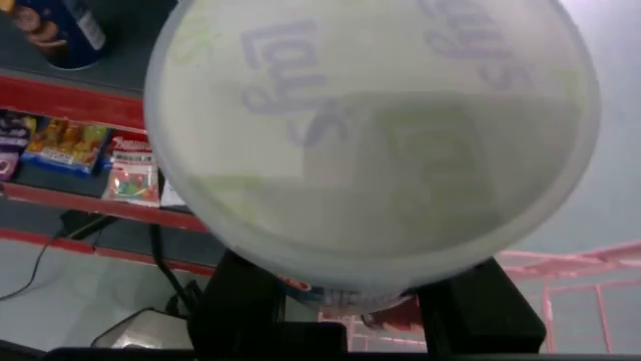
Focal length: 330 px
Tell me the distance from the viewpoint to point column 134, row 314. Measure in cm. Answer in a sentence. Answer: That's 111.9 cm.
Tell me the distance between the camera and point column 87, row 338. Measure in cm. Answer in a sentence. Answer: It's roughly 109.9 cm from the lens.
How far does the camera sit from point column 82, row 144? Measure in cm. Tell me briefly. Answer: About 74.1 cm from the camera.
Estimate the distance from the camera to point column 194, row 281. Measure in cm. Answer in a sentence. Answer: Point column 194, row 281 sits about 112.8 cm away.
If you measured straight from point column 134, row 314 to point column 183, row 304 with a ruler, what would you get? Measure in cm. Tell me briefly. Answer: roughly 17.0 cm
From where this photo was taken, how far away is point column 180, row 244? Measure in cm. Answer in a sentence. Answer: The depth is 109.3 cm.
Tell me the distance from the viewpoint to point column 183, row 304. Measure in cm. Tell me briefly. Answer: Close to 112.0 cm.
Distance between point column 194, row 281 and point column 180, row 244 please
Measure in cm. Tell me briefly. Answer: Somewhere around 14.3 cm.
